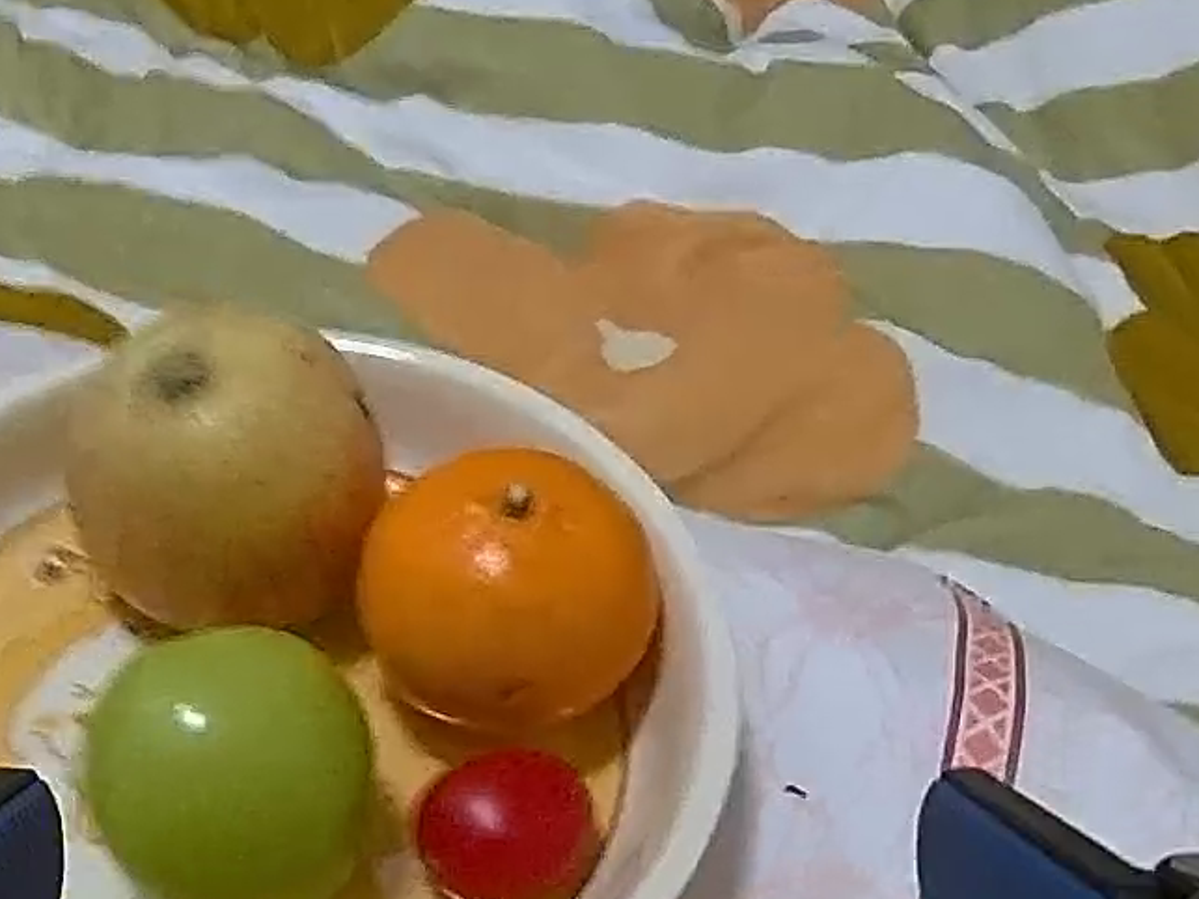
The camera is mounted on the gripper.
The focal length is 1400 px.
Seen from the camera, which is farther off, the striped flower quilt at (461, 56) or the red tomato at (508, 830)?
Probably the striped flower quilt.

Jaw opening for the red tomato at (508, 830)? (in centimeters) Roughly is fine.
I'd estimate 3 centimeters.

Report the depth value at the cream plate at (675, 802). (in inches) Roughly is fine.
Somewhere near 10 inches.

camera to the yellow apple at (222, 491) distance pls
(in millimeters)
Approximately 280 millimeters.

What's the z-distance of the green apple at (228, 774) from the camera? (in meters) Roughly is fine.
The green apple at (228, 774) sits about 0.24 meters away.

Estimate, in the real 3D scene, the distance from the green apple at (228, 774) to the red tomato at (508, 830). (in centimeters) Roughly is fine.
It comes to 5 centimeters.

